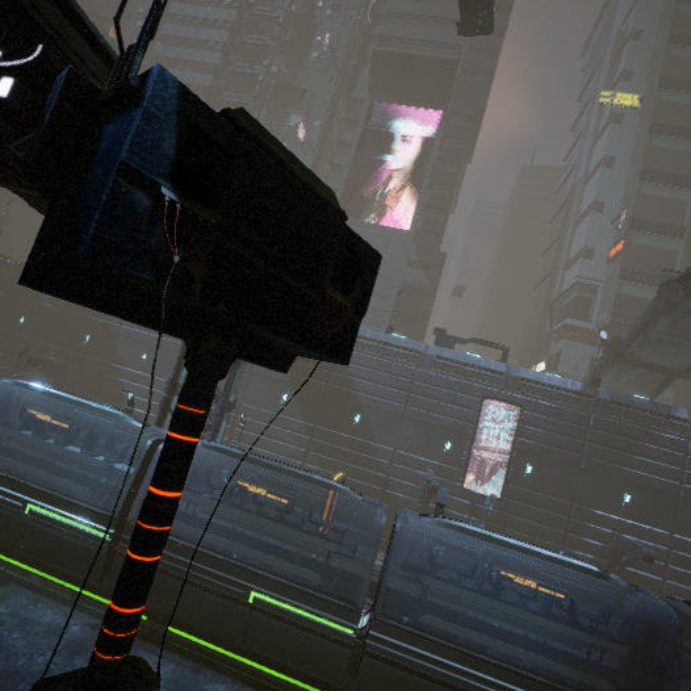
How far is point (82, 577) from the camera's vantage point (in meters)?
13.6

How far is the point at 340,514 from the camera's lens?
2954 centimetres

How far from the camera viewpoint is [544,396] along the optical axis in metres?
29.9

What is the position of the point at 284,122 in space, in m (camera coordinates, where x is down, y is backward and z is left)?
(-26.54, -50.48, 7.33)

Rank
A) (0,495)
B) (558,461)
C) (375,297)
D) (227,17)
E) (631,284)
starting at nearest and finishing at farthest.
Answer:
1. (0,495)
2. (558,461)
3. (375,297)
4. (631,284)
5. (227,17)

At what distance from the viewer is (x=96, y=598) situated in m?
14.1

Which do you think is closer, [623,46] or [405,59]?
[405,59]

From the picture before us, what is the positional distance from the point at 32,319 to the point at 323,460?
91.7 feet

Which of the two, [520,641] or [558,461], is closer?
[520,641]

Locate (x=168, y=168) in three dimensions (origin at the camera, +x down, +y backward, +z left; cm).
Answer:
(-111, -265, 112)

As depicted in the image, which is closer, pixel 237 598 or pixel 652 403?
pixel 237 598

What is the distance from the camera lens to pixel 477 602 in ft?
39.4

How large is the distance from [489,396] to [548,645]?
681 inches

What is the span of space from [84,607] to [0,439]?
836cm

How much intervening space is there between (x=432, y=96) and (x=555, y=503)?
4206 centimetres

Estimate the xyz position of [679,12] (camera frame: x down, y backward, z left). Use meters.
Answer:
(-39.81, -51.55, -40.00)

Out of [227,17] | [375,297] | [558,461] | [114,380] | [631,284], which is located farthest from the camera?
[227,17]

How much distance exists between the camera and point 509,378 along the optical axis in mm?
30052

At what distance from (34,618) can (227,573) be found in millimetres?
6042

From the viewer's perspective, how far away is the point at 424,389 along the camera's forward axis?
30.2 metres

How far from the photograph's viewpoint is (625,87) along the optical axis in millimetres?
53391

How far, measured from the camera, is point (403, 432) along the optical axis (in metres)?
30.1

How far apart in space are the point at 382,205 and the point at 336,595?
60.1 m
